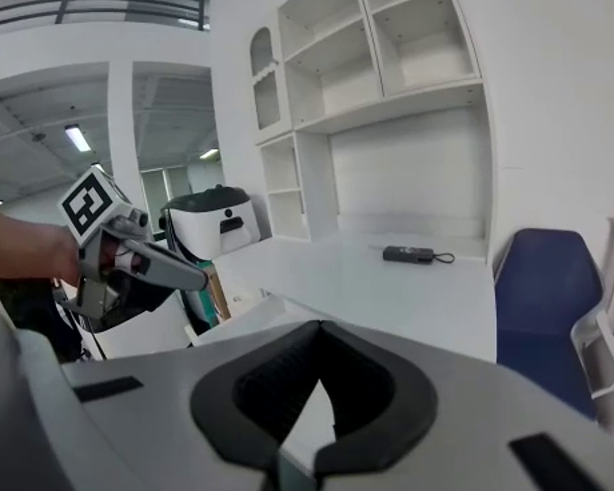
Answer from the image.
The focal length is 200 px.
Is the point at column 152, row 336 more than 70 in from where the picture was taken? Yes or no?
no
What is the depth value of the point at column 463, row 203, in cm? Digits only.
63.2
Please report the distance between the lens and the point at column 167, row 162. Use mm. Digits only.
5364
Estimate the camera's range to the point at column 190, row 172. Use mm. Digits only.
6168
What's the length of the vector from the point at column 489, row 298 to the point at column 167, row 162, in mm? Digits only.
7429
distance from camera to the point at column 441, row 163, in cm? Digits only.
64.2
